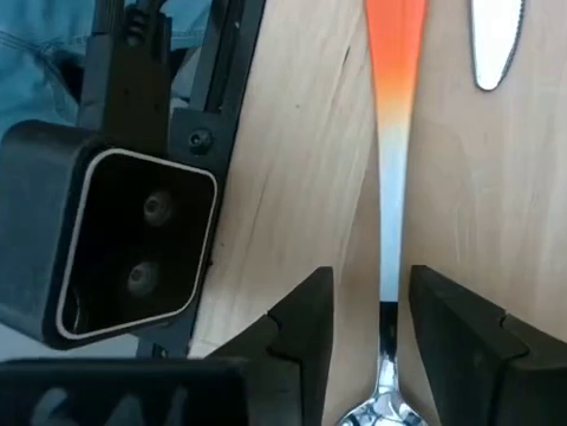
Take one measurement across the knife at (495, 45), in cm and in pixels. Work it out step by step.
Physical size ≈ 1.1 cm
Edges: (471, 45), (515, 45)
Size in pixels = 515 - 471 = 44 px
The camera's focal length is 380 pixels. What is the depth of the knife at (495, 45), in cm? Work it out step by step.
Depth = focal length · physical size / size in pixels = 380 · 1.1 / 44 = 9.5 cm
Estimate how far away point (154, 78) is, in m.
0.105
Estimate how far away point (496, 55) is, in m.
0.103
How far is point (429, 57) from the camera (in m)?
0.108
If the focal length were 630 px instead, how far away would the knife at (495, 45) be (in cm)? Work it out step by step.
Depth = focal length · physical size / size in pixels = 630 · 1.1 / 44 = 15.8 cm
